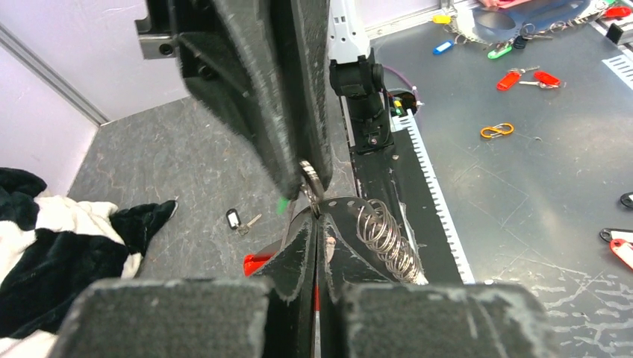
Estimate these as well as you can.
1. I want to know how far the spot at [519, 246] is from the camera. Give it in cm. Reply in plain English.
Somewhere near 42.9 centimeters.
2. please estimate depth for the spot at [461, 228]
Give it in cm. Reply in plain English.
Depth: 46.4 centimeters.
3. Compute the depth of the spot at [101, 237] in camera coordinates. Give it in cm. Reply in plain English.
Roughly 52.3 centimeters.
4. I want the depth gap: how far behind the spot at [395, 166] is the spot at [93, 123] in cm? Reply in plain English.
It's 39.1 centimeters deeper.
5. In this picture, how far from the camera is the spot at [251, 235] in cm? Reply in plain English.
Close to 56.5 centimeters.
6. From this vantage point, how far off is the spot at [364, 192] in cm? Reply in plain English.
Maybe 54.9 centimeters.
